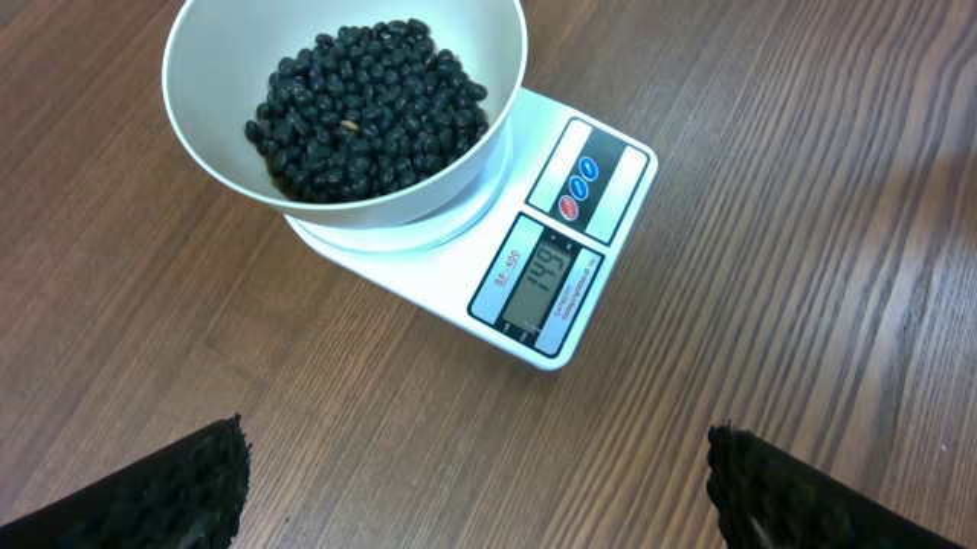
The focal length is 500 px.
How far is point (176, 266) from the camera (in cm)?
30.5
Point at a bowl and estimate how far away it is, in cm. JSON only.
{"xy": [232, 35], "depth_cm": 25.7}
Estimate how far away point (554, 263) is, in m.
0.283
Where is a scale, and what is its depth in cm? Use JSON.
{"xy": [499, 261], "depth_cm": 27.9}
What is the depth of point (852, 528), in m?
0.063
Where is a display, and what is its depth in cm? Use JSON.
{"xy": [551, 261], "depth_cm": 28.3}
